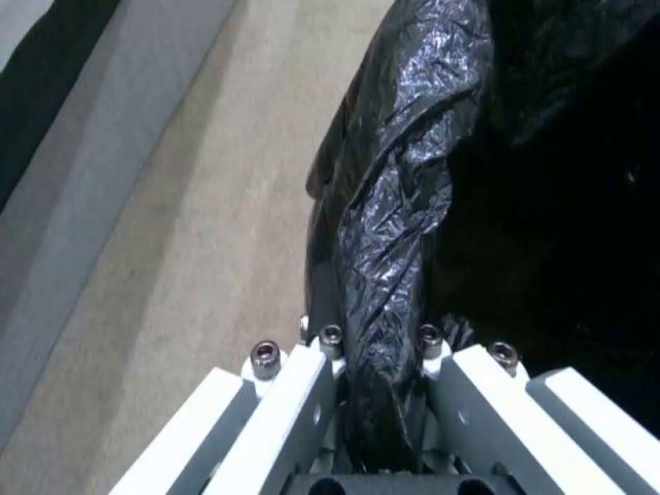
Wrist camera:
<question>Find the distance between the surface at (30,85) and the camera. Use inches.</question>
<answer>Approximately 11.8in.</answer>
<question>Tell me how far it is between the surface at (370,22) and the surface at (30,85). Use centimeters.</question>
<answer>About 58.4cm apart.</answer>
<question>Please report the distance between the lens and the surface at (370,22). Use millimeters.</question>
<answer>697mm.</answer>
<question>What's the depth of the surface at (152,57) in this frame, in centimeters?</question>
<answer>Estimated at 53.2cm.</answer>
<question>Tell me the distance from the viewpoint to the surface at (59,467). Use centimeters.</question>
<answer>Estimated at 39.9cm.</answer>
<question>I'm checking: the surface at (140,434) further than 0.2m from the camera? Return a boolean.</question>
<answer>True</answer>
